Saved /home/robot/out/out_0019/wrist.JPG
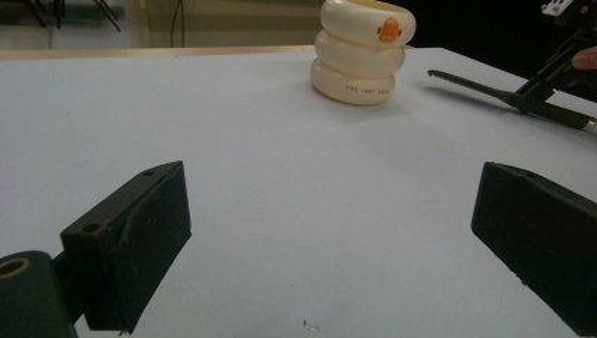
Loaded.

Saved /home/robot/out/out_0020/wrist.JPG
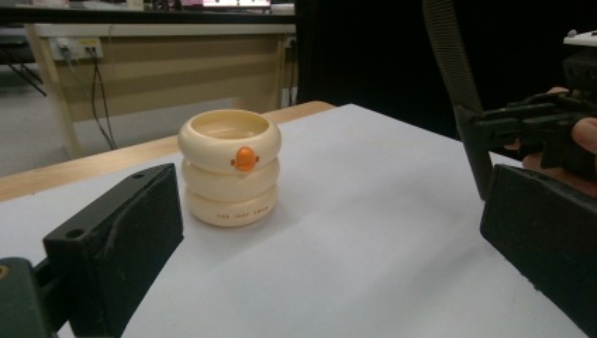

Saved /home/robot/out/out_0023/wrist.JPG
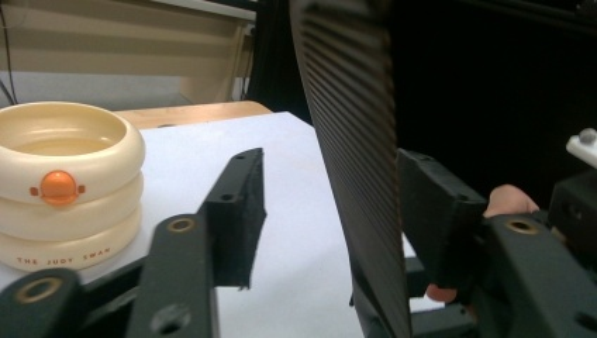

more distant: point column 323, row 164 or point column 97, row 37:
point column 97, row 37
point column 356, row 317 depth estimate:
269 millimeters
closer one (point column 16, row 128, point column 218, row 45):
point column 16, row 128
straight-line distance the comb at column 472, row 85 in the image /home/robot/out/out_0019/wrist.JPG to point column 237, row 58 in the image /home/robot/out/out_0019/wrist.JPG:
335 millimeters
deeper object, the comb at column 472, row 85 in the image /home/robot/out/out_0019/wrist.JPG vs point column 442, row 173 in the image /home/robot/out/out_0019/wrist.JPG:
the comb at column 472, row 85 in the image /home/robot/out/out_0019/wrist.JPG
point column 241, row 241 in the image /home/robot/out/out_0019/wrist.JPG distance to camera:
168 millimeters
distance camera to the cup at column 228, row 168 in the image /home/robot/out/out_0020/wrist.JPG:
277 millimeters
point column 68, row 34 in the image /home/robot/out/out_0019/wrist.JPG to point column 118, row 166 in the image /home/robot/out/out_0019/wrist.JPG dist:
3075 millimeters
